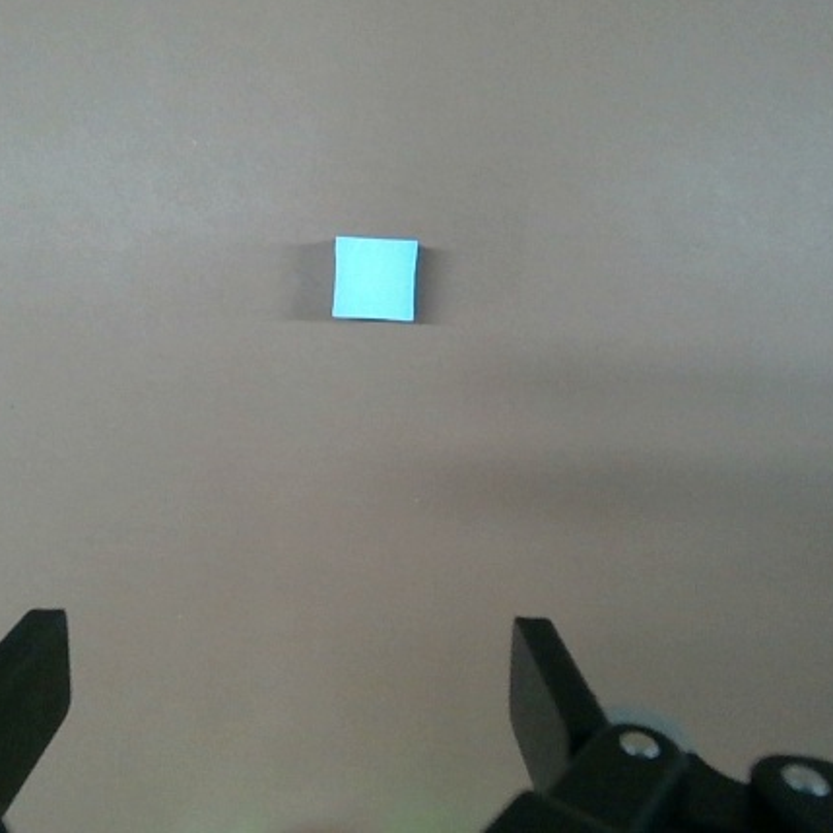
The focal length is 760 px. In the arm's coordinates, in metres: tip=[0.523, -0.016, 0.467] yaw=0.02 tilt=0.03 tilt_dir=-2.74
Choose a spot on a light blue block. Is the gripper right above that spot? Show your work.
Light blue block: at (377, 268)
Spot straight below the gripper: (344, 393)
Gap right in the image ~ 0.028 m
Gap up in the image ~ 0.100 m
Image right, in the arm's axes = (cos(yaw), sin(yaw)) = (cos(0.02), sin(0.02)) = (1.000, 0.020)
Image up, in the arm's axes = (-sin(yaw), cos(yaw)) = (-0.020, 1.000)
Move = gap right * image right + gap up * image up = 0.028 * (1.000, 0.020) + 0.100 * (-0.020, 1.000) = (0.026, 0.101) m
Goal = tip + move = (0.523, -0.016) + (0.026, 0.101) = (0.549, 0.085) m
Length of the move = sqrt(0.026**2 + 0.101**2) = 0.104 m
Lined up (within 0.02 m)? 0.104 >= 0.02, so no
